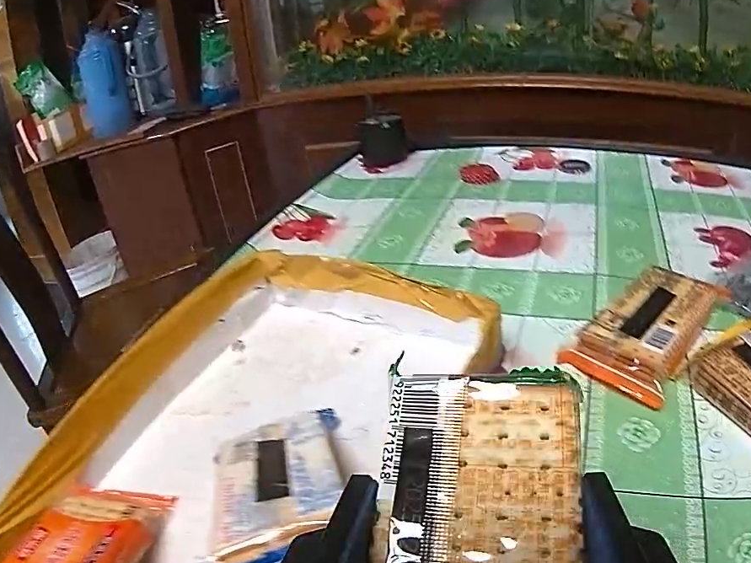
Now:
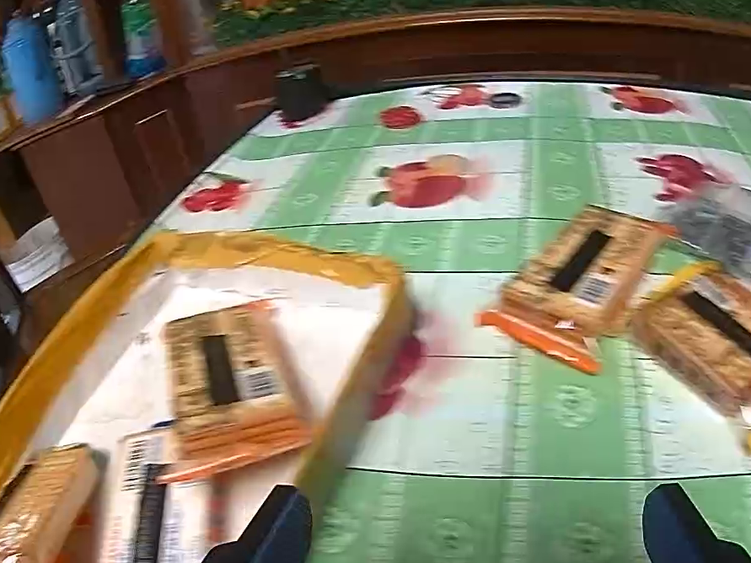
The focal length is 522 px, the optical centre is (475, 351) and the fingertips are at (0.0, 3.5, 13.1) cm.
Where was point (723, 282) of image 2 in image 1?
out of view
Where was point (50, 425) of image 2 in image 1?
[140, 412]
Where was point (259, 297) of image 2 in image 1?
[356, 320]
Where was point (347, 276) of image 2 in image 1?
[443, 310]
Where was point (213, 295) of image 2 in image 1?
[310, 314]
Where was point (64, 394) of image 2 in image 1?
[156, 386]
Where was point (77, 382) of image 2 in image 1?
[170, 377]
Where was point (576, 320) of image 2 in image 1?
[643, 362]
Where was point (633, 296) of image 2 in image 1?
[691, 346]
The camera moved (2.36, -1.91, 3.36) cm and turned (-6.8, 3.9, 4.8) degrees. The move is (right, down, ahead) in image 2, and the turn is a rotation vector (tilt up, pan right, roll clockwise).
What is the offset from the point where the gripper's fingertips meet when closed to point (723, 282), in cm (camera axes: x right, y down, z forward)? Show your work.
In image 1: out of view, so can't triangulate
Depth by eye: about 25.1 cm
Right of the camera: about 13.1 cm
Down from the camera: about -3.6 cm
From the fingertips = (right, down, depth) - fingertips = (13.1, -3.6, 25.1) - (0.0, 3.5, 13.1) = (13.1, -7.1, 12.0) cm
Would the fingertips close on that exact spot? no
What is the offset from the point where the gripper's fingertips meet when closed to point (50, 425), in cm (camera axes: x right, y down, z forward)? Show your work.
In image 1: (140, 412)
Lens distortion: too large to triangulate
Depth by eye: about 21.7 cm
Right of the camera: about -23.7 cm
Down from the camera: about 4.1 cm
From the fingertips = (right, down, depth) - fingertips = (-23.7, 4.1, 21.7) - (0.0, 3.5, 13.1) = (-23.7, 0.6, 8.6) cm
Would the fingertips close on that exact spot? no
